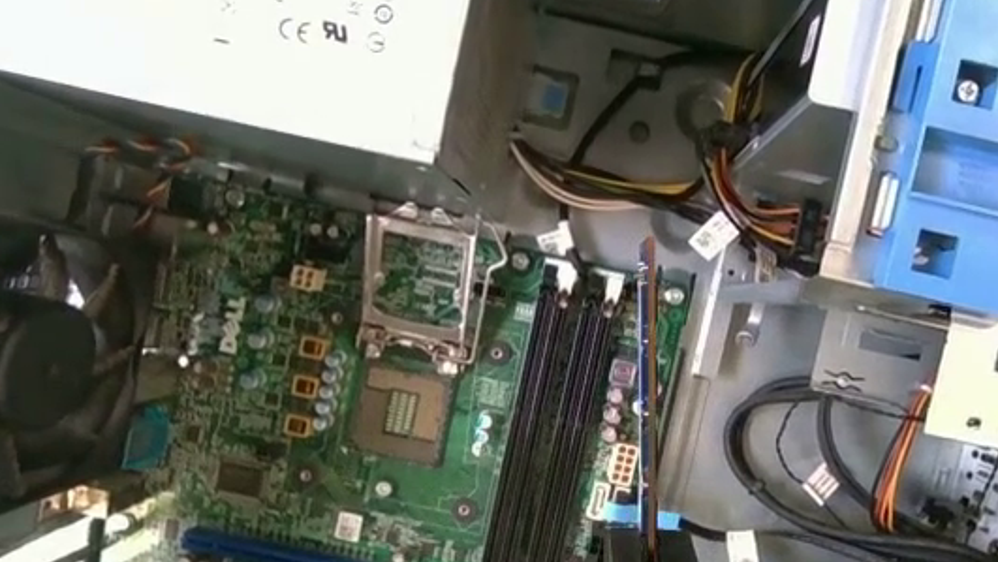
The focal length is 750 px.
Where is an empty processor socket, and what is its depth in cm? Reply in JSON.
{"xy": [421, 390], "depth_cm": 33.9}
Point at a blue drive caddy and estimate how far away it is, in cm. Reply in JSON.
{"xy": [991, 140], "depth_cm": 18.6}
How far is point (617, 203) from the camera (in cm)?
34.0
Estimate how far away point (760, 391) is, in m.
0.35
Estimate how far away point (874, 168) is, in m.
0.19
